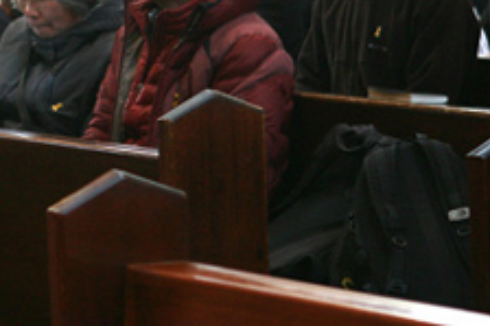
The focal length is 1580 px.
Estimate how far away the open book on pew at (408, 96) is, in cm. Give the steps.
Endpoints: (367, 93), (448, 101)
True size ≈ 23.0 cm
Apparent size = √((448 − 367)² + (101 − 93)²) = 81 px
Distance from the camera = focal length × true size / apparent size = 1580 × 23.0 / 81 = 448.6 cm
